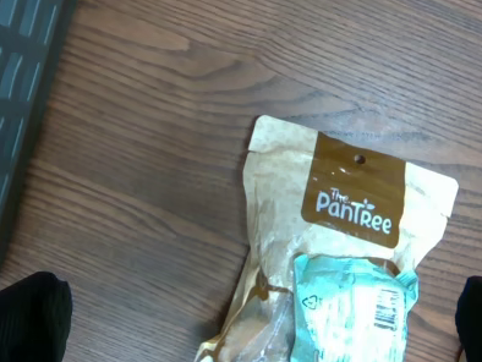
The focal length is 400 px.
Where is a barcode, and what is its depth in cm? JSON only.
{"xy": [385, 314], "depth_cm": 23.6}
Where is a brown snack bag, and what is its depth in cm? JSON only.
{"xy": [348, 203], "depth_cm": 25.9}
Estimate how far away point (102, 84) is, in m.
0.29
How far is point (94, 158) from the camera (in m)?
0.29
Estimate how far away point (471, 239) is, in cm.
29.1
